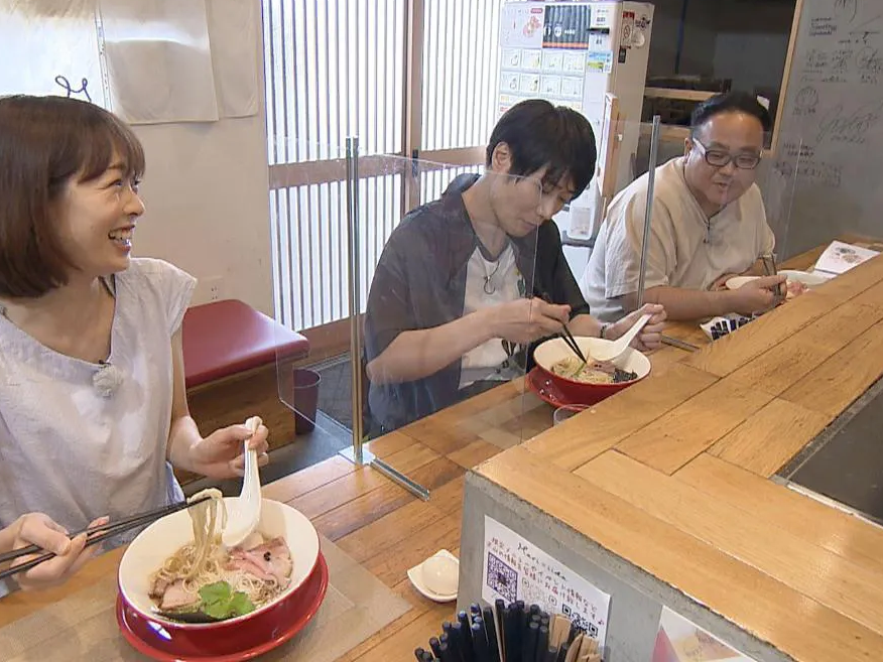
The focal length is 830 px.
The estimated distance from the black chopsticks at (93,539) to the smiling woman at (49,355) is 26.3 centimeters.
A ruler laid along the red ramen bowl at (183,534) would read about 20.3 centimeters.
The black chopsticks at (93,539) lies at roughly 78.7 centimeters from the camera.
